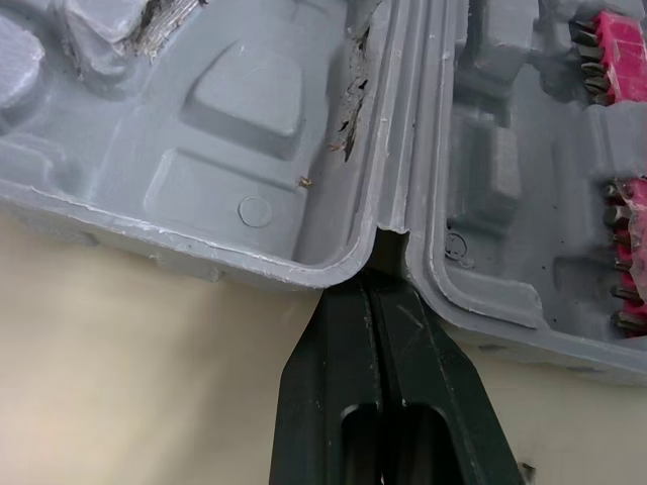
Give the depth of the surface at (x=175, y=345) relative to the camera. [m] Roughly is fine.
0.09
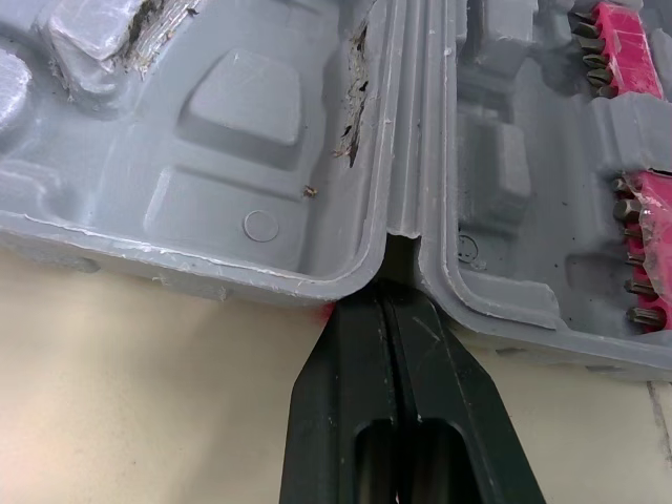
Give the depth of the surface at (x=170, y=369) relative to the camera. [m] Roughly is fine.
0.09
